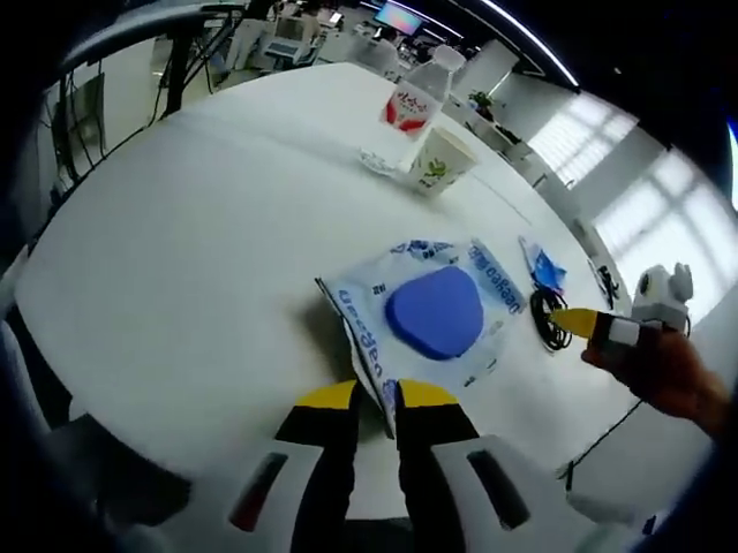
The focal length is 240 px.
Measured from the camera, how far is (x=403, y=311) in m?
0.175

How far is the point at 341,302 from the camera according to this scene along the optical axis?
5.81 inches

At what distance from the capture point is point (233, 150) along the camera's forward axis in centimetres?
19.4

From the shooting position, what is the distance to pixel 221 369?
0.358 ft

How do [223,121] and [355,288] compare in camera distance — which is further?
[223,121]

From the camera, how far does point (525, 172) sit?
290.7 centimetres

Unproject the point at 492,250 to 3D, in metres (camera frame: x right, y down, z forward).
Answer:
(0.171, -0.035, 0.333)

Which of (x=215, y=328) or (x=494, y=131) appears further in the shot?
(x=494, y=131)

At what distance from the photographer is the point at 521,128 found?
3787mm

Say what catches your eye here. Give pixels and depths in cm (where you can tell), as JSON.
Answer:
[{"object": "water bottle", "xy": [418, 95]}, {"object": "flat white-and-blue packet", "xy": [371, 309], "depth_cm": 16.7}]

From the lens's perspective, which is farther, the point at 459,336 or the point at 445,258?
the point at 445,258

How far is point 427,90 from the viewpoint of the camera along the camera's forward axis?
0.639ft

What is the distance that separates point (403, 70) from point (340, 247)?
3163 mm

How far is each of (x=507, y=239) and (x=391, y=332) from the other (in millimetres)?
335

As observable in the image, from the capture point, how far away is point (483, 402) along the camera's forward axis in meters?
0.181

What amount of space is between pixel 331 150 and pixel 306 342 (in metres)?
0.230

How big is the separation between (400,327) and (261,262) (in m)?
0.107

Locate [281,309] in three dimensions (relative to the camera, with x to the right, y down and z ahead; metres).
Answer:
(-0.061, 0.022, 0.146)
